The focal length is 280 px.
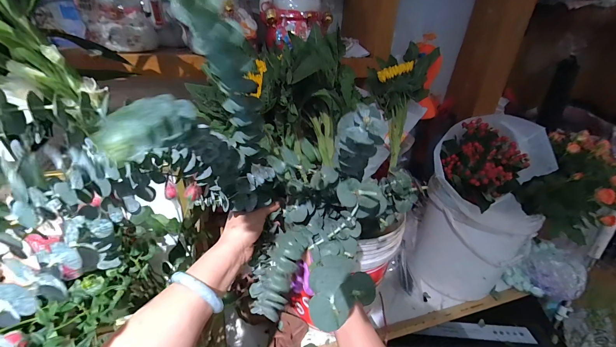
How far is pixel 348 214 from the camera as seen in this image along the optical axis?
12.77 inches

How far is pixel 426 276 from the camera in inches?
35.92

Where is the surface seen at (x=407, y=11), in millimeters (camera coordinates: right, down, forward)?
(483, -787, 1364)

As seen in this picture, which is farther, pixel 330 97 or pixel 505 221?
pixel 505 221

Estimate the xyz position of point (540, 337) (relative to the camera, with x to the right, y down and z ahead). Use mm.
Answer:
(755, 533, 910)

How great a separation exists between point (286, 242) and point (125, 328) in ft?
0.685

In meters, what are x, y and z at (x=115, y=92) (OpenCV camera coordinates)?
(-0.495, -0.207, 0.721)

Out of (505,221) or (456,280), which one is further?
(456,280)

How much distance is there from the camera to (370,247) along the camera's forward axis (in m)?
0.594

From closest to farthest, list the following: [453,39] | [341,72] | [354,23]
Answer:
1. [341,72]
2. [354,23]
3. [453,39]

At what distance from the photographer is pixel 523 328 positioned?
0.927m

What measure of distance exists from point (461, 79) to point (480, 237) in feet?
2.205

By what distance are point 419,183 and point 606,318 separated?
77.6cm

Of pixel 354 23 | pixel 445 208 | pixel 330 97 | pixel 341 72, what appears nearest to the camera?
pixel 330 97

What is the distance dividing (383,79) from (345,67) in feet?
0.321

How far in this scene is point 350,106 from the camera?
0.641m

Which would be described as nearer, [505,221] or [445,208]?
[505,221]

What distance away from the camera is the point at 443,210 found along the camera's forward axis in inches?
31.71

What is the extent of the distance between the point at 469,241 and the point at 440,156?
10.27 inches

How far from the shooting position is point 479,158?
646 mm

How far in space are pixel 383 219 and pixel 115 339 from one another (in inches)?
12.62

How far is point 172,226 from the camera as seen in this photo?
693 mm

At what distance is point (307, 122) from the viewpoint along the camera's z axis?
72.0cm
